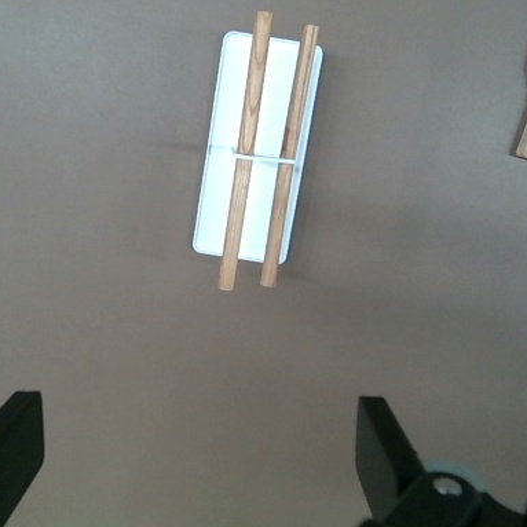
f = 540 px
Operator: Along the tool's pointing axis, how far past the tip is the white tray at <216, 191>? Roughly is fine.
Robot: Approx. 42 cm.
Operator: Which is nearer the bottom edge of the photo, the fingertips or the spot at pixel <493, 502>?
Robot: The spot at pixel <493, 502>.
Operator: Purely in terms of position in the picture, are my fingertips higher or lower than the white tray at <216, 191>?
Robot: Lower.
